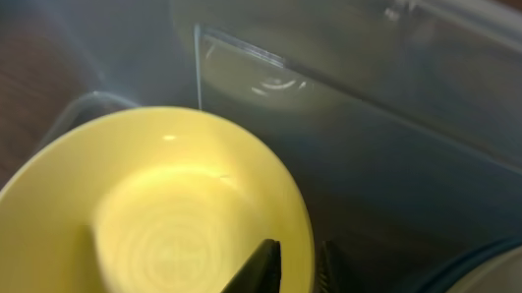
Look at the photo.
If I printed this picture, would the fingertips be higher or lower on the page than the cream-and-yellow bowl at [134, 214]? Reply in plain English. The fingertips are lower in the picture.
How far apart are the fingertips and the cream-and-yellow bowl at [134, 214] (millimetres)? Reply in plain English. 67 mm in a straight line.
